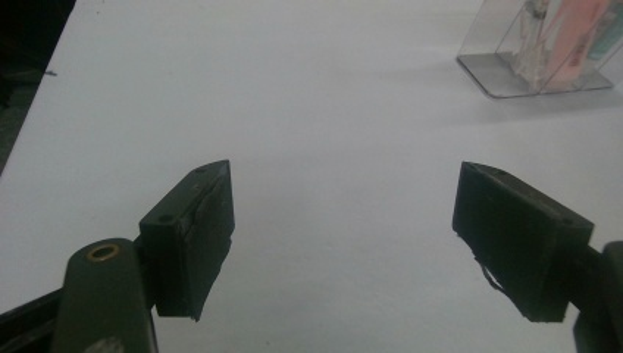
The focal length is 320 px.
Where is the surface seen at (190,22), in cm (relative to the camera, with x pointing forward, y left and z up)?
(26.9, 10.3, 13.1)

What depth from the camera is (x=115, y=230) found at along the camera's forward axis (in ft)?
0.50

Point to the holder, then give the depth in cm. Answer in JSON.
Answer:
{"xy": [537, 50], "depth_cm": 22.2}

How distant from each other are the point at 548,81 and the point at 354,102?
150mm

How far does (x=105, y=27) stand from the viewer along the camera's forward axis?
0.25 meters

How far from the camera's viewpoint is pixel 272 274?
148 millimetres

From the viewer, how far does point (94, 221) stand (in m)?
0.16

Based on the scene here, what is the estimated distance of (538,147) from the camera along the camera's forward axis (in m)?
0.22

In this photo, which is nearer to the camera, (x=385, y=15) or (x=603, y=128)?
(x=603, y=128)

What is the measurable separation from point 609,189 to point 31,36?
1.40 m

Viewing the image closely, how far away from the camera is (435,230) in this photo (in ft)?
0.56

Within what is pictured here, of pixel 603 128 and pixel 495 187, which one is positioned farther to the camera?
pixel 603 128

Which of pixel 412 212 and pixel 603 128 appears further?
pixel 603 128

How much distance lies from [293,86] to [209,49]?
0.08m

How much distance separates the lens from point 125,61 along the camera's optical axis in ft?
0.76

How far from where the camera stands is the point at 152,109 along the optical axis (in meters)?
0.21

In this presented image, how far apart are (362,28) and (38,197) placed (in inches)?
10.61

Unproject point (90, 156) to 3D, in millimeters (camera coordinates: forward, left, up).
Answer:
(179, 125, 11)
